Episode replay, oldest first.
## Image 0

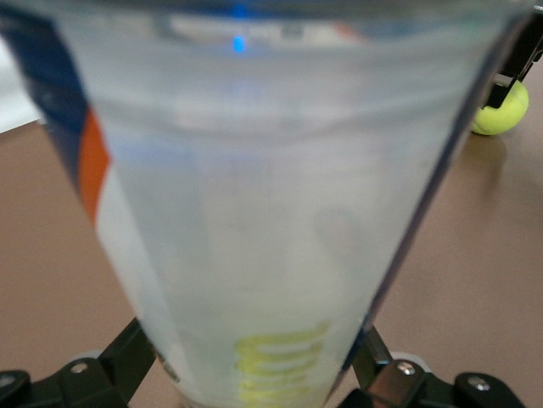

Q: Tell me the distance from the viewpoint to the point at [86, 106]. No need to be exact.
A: 5 in
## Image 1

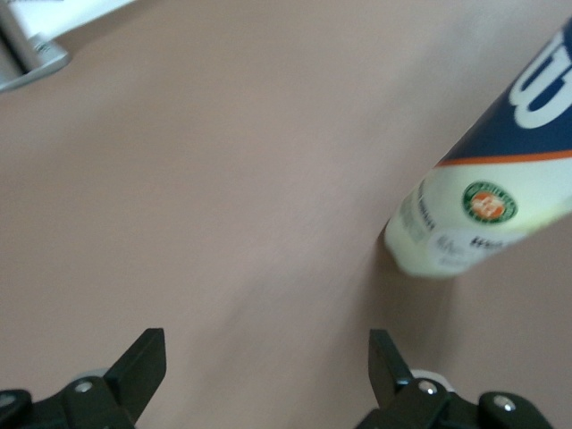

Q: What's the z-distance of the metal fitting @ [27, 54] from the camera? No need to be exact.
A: 12 in
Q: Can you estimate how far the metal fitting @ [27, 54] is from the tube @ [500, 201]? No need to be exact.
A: 16 in
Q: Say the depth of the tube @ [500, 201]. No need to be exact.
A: 7 in
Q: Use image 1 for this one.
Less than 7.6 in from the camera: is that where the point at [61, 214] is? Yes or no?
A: no
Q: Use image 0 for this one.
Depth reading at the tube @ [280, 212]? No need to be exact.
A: 6 in
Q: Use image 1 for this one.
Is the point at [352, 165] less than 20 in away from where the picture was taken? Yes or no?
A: yes
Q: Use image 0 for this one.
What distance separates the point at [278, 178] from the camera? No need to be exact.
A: 4 in
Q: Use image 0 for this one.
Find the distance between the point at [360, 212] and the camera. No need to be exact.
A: 5 in
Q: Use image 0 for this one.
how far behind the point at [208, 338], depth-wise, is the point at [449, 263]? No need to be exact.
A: 6 in
